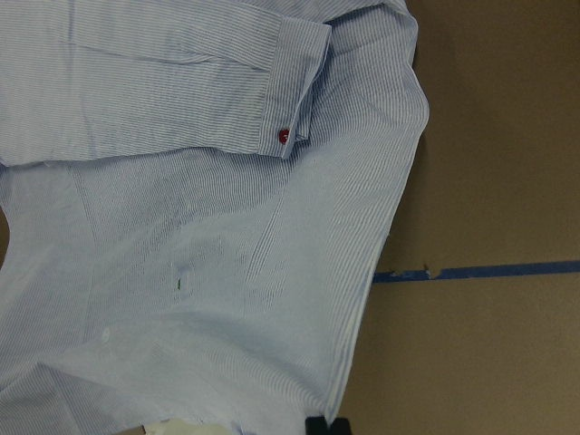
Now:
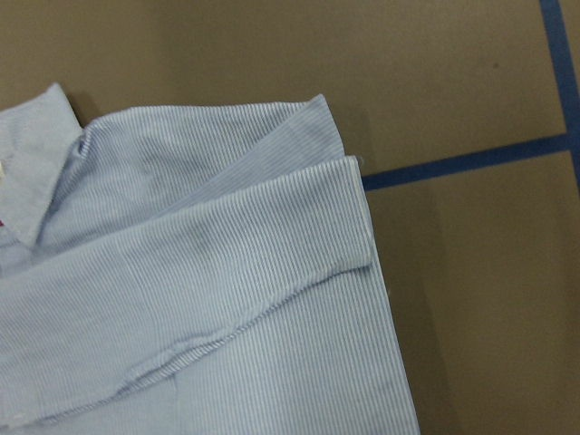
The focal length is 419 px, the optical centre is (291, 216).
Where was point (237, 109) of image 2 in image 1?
out of view
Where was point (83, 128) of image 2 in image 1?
out of view
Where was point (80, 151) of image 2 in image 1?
out of view
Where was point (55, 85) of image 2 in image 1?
out of view
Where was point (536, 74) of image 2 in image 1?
out of view
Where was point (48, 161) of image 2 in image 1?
out of view
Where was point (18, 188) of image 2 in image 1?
out of view
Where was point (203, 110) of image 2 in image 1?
out of view
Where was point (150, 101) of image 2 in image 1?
out of view
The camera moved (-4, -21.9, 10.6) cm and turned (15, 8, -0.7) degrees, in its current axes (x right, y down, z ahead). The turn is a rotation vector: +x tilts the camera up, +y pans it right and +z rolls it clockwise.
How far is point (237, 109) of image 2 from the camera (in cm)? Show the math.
In image 1: out of view, so can't triangulate
Depth by eye ≈ 27.3 cm
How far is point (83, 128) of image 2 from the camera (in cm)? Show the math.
In image 1: out of view, so can't triangulate
Depth by eye ≈ 30.2 cm
